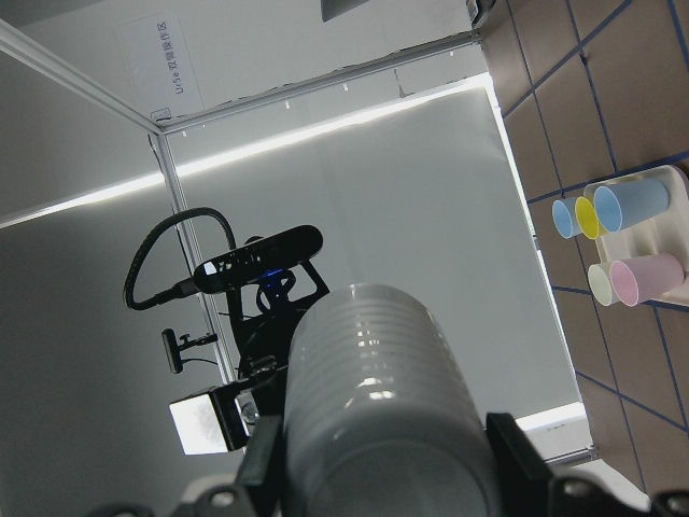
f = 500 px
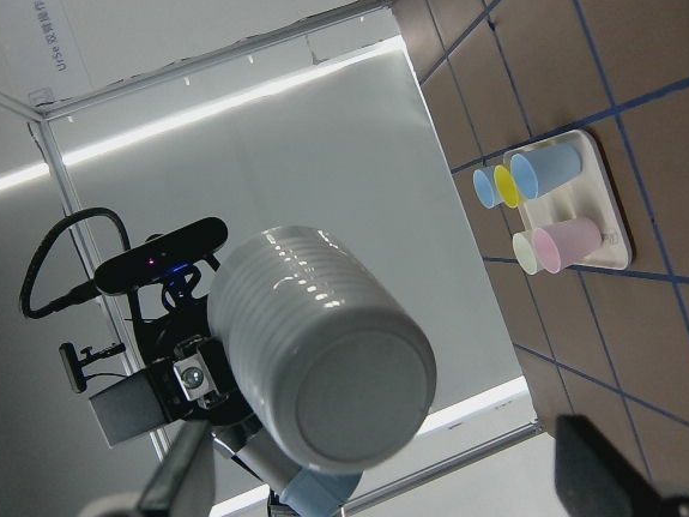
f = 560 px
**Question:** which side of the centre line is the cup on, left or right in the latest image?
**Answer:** right

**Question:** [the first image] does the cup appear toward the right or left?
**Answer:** right

